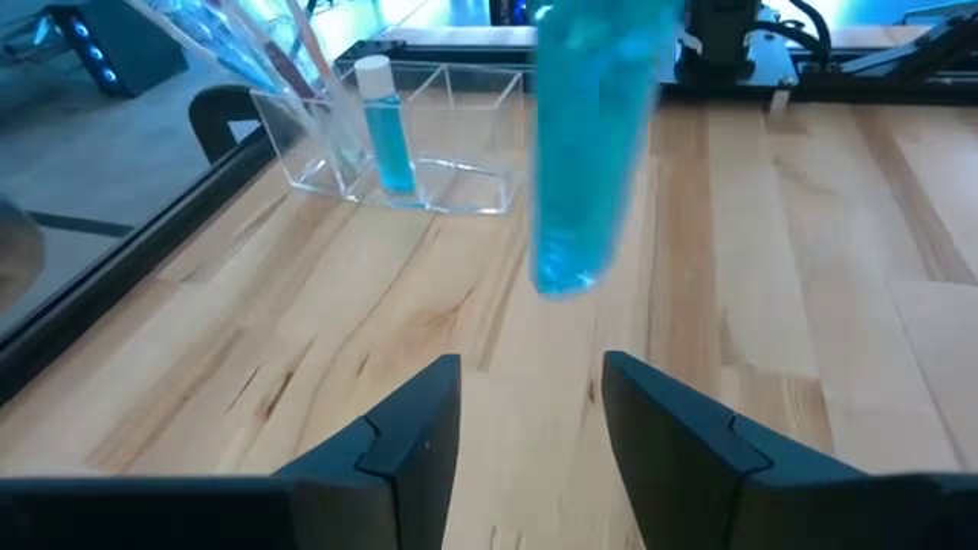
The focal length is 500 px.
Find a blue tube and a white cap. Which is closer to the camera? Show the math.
Blue tube: pixel (602, 38), depth ≈ 9.1 cm
White cap: pixel (375, 77), depth ≈ 31.5 cm
Depths: 9.1 < 31.5
Answer: blue tube
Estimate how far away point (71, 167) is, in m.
2.26
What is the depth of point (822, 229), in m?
0.30
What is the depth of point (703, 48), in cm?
41.7
